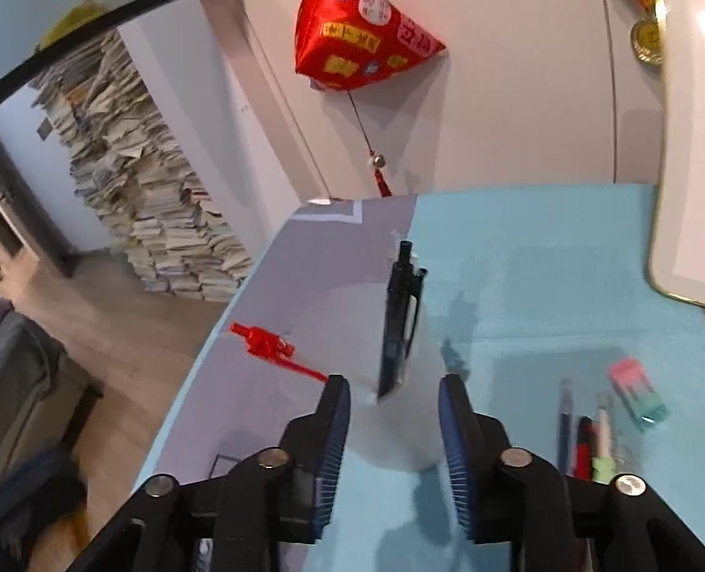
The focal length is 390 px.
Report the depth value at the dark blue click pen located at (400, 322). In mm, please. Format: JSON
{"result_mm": 161}
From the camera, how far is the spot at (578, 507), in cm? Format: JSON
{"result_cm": 6}
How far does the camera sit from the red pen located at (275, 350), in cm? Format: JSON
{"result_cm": 17}
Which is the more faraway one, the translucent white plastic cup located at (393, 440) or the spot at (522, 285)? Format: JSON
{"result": "spot at (522, 285)"}
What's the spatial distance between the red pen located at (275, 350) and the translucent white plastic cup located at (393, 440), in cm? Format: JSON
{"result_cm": 7}
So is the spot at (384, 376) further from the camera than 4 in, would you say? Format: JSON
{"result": true}
